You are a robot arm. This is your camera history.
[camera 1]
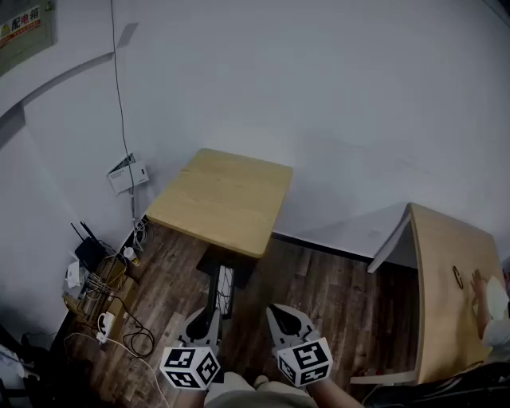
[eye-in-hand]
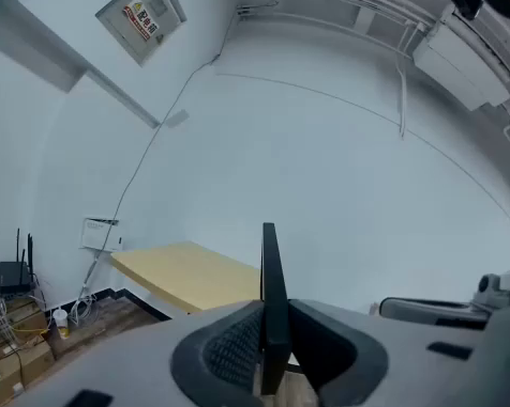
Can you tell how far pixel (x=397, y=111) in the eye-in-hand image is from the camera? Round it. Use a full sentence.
Measured from the camera, pixel (x=397, y=111) in the eye-in-hand image is 38 inches away.

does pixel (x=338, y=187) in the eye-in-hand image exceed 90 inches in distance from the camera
No.

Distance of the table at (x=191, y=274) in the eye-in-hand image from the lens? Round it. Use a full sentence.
In camera coordinates, the table at (x=191, y=274) in the eye-in-hand image has a depth of 23 inches.

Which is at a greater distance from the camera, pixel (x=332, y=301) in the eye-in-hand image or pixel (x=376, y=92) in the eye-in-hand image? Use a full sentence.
Of pixel (x=332, y=301) in the eye-in-hand image and pixel (x=376, y=92) in the eye-in-hand image, the more distant from the viewpoint is pixel (x=376, y=92) in the eye-in-hand image.

